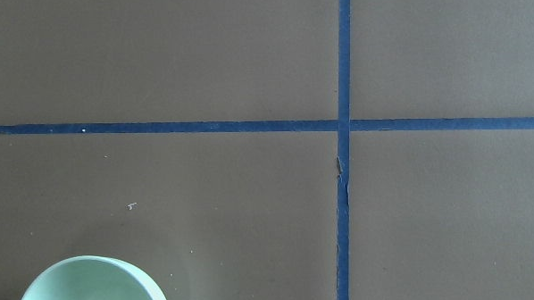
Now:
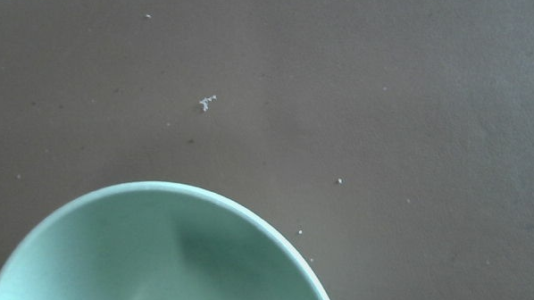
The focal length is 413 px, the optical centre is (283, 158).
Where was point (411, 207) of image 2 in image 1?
[222, 267]
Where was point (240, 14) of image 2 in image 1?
[151, 162]
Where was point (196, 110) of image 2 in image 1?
[126, 209]
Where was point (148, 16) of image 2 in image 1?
[106, 156]
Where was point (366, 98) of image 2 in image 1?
[207, 212]
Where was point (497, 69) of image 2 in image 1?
[266, 205]
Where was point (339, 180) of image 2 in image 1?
[191, 251]
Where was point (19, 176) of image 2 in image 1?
[31, 232]
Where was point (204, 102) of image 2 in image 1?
[130, 205]
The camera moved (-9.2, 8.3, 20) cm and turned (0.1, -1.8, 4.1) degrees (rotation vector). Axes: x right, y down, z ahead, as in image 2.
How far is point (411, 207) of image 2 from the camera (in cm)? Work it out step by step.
Same point in image 1: (222, 267)
Lens distortion: small
Corrected for the turn = (222, 267) rotated by (-0.1, 1.8, -4.1) degrees = (243, 271)
Disparity in x = 243 - 411 = -168 px
Pixels from centre = 243 - 283 = -40 px
Depth = (focal length × move right - pixels from centre × move ahead) / disparity = (413 × (-9.2) - (-40) × 20) / (-168) = (-3799.6 - (-800)) / (-168) = -2999.6 / (-168) = 17.9 cm
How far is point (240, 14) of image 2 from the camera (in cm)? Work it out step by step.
Same point in image 1: (151, 162)
Lens distortion: small
Corrected for the turn = (151, 162) rotated by (-0.1, 1.8, -4.1) degrees = (166, 172)
Disparity in y = 172 - 14 = 158 px
Pixels from centre = 172 - 158 = 14 px
Depth = (focal length × move down - pixels from centre × move ahead) / disparity = (413 × 8.3 - 14 × 20) / 158 = (3427.9 - 280) / 158 = 3147.9 / 158 = 19.9 cm
